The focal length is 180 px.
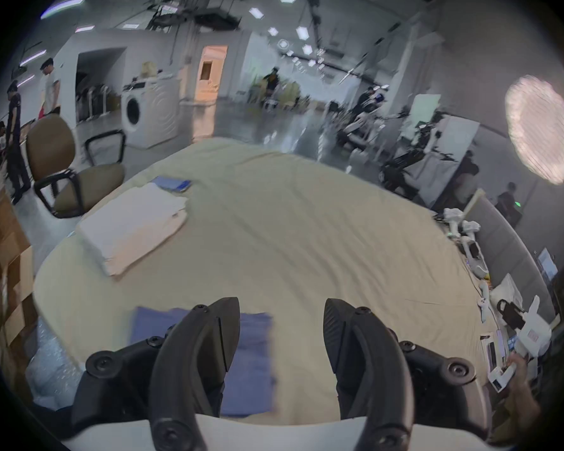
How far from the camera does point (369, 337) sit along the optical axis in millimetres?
65

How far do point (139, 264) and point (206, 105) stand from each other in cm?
597.0

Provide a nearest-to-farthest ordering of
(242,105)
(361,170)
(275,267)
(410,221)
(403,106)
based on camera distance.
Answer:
(275,267) < (410,221) < (361,170) < (403,106) < (242,105)

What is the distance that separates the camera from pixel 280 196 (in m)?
0.61

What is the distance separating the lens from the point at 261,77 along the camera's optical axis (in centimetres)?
485.1

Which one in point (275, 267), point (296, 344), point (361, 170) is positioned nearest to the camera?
point (296, 344)

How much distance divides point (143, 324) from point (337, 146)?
4187 millimetres

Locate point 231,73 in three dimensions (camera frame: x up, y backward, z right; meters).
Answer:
(5.190, -4.504, -1.746)

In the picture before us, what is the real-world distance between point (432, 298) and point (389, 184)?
2.44m

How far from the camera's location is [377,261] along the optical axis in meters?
0.49

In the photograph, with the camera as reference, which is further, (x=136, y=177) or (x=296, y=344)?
(x=136, y=177)

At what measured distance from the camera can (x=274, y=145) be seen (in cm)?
268.1

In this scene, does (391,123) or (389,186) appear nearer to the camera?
(389,186)

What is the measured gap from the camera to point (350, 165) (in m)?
2.83

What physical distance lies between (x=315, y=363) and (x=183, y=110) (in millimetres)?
5443

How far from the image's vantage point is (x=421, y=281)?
462 millimetres

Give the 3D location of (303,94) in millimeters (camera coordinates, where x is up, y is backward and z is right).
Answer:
(4615, -5192, 760)

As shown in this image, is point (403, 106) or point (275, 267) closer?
point (275, 267)

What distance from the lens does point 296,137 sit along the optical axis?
11.038 ft

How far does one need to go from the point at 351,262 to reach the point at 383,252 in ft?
0.52

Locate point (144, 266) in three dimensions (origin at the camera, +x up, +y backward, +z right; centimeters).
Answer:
(-8.6, -30.0, -29.1)

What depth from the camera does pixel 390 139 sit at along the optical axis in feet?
10.83

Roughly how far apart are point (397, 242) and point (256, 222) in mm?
528
